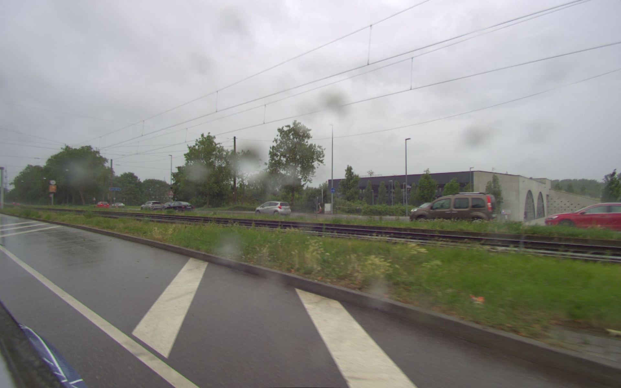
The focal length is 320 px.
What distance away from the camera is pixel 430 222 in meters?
14.1

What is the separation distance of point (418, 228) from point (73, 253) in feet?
39.5

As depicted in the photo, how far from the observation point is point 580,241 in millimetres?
10110

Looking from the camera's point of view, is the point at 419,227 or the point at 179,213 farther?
the point at 179,213

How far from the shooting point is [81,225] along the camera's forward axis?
16.9 m

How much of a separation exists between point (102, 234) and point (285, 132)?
28.1 meters

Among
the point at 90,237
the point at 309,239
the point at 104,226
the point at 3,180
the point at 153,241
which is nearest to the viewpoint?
the point at 309,239

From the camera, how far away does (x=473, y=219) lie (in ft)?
51.7

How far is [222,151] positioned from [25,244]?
4626 cm

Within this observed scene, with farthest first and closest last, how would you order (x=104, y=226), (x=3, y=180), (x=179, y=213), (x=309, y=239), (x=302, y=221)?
(x=3, y=180) > (x=179, y=213) > (x=302, y=221) > (x=104, y=226) > (x=309, y=239)

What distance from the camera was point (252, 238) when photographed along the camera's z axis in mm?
8320

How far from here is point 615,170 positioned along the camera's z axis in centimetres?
3034

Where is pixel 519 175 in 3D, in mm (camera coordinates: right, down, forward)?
(52746, -4229, 79623)

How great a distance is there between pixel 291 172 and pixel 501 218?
92.9 ft

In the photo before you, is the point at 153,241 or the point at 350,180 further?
the point at 350,180

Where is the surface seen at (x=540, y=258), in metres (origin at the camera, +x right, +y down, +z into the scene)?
(3.90, 1.06, 5.34)

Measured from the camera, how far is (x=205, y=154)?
54.5 m

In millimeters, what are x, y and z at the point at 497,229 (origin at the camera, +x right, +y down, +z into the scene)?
(7014, 1301, 11793)

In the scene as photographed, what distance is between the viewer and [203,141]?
56.9 metres

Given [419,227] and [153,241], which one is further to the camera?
[419,227]

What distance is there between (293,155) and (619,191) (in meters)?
32.2

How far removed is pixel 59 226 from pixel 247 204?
34626mm

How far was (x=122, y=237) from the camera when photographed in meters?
11.5
